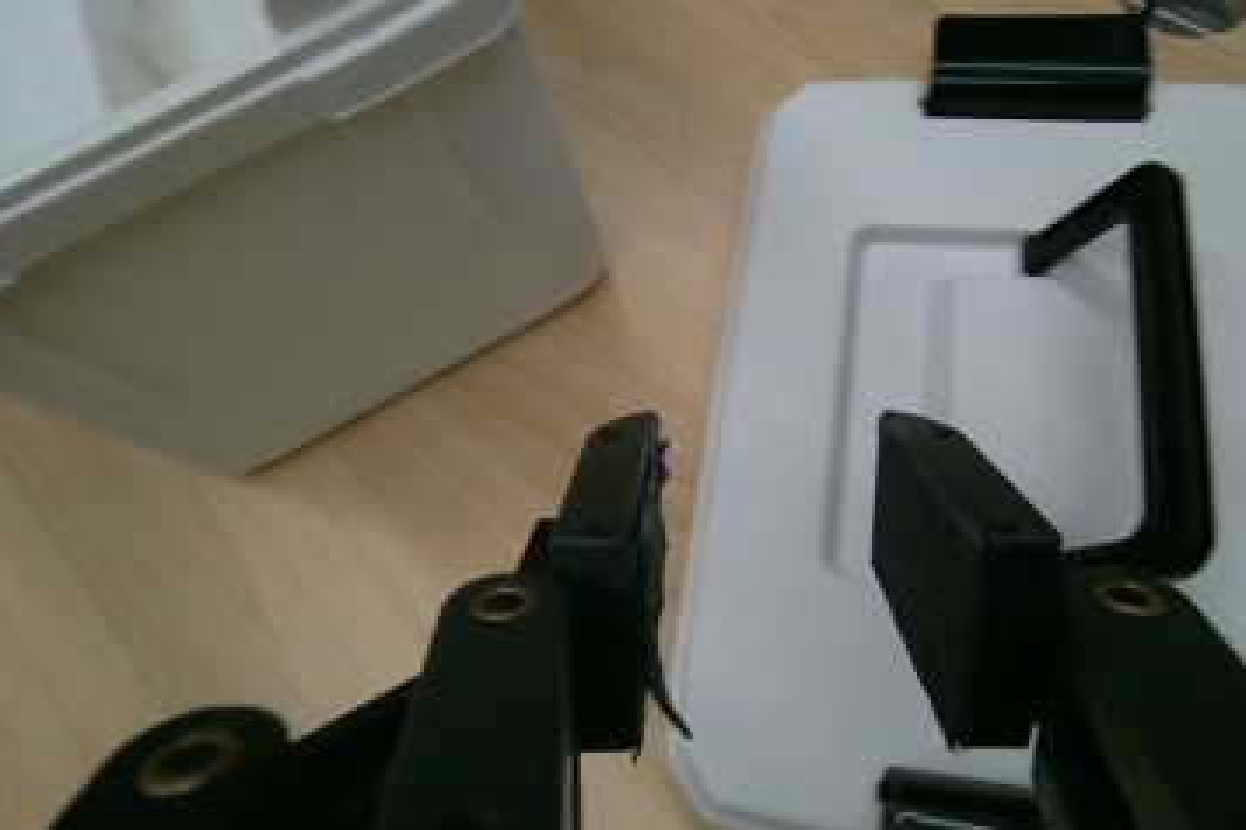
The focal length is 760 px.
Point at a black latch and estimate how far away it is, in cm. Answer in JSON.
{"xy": [1023, 64], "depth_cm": 23.4}
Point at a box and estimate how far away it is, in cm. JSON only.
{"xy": [278, 211], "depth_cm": 17.3}
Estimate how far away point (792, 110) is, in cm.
25.5
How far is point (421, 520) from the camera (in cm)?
24.8
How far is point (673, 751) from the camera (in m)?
0.19
